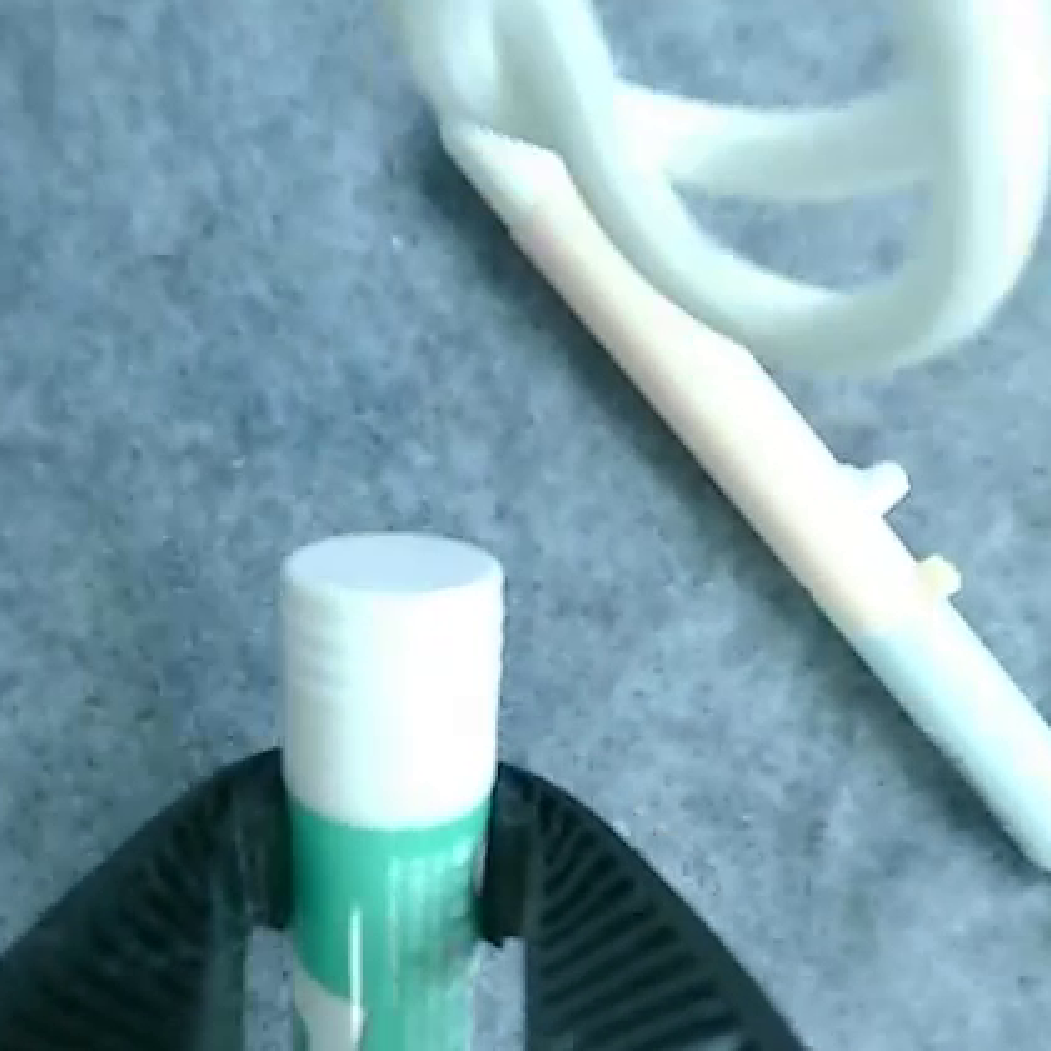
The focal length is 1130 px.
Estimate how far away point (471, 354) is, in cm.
13.4
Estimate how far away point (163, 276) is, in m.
0.132
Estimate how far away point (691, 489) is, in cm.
13.8
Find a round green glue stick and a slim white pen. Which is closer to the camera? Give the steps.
Round green glue stick: pixel (391, 636), depth ~ 10.3 cm
Slim white pen: pixel (789, 511), depth ~ 13.1 cm
Compare the depths: 10.3 < 13.1
Answer: round green glue stick
